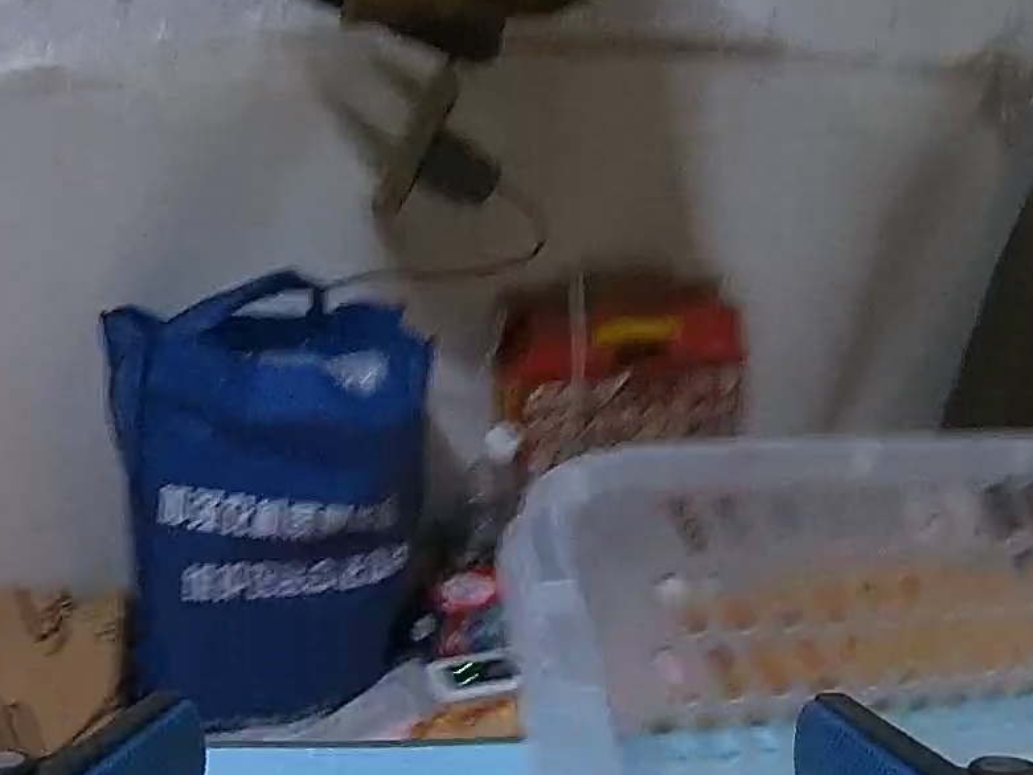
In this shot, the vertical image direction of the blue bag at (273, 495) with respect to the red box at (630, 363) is down.
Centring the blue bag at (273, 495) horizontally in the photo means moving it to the right.
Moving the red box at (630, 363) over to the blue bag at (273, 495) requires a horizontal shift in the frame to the left.
